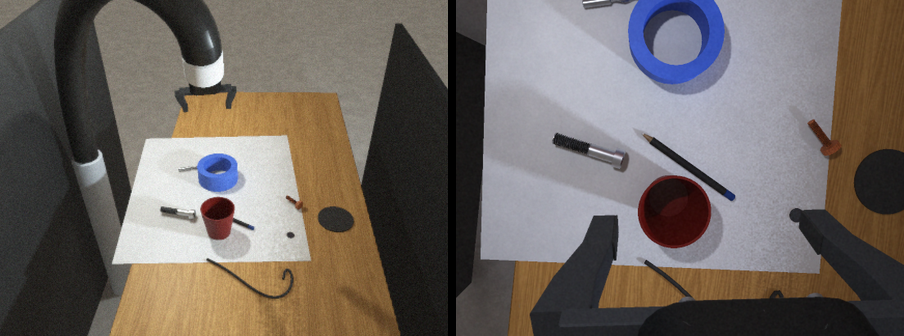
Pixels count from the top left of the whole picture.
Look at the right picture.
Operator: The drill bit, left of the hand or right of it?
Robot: left
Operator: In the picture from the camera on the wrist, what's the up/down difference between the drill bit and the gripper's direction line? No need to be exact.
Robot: up by 89 millimeters
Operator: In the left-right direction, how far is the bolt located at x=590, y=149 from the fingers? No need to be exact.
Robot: left by 91 millimeters
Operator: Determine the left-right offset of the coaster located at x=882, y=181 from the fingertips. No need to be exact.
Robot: right by 288 millimeters
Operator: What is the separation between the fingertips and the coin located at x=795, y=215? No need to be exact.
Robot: 364 millimeters
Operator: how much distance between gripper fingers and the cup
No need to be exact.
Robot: 315 millimeters
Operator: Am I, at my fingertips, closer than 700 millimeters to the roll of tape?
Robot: yes
